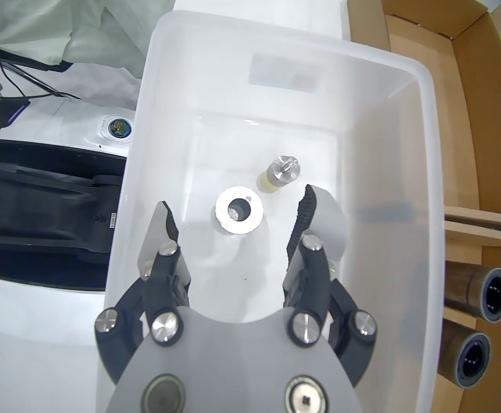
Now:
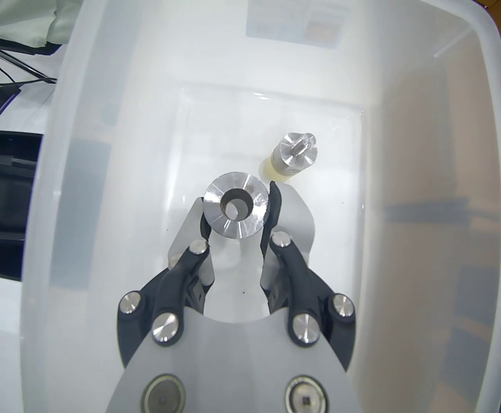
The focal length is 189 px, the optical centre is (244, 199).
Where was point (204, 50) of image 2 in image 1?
[215, 90]
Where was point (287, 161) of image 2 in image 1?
[278, 176]
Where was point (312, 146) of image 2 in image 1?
[295, 166]
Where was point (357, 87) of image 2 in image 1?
[333, 118]
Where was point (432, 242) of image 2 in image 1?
[386, 235]
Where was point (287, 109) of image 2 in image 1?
[279, 133]
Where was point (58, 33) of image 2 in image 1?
[72, 53]
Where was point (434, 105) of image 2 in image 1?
[387, 134]
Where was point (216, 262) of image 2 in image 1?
[222, 256]
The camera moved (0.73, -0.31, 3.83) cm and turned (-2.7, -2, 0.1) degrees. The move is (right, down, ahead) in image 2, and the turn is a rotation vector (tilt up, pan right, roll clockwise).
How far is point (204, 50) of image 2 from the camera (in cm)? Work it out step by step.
In image 1: (215, 90)
Lens distortion: too large to triangulate
Depth ≈ 12.8 cm
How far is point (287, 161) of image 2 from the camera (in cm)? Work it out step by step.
In image 1: (278, 176)
Lens distortion: small
Corrected for the turn = (278, 176) rotated by (2.7, 2, -0.1) degrees = (285, 167)
Disparity in y = 167 − 161 = 6 px, too small to triangulate
Depth ≈ 11.4 cm
